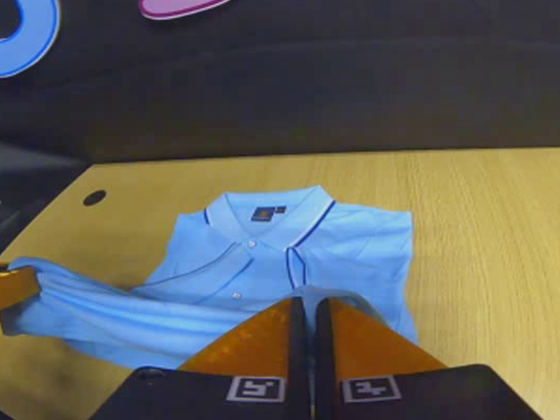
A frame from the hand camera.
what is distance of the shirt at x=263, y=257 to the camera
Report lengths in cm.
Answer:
38.5 centimetres.
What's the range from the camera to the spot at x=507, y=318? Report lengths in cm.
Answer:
25.0 centimetres.
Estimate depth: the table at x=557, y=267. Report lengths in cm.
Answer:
26.5 centimetres.
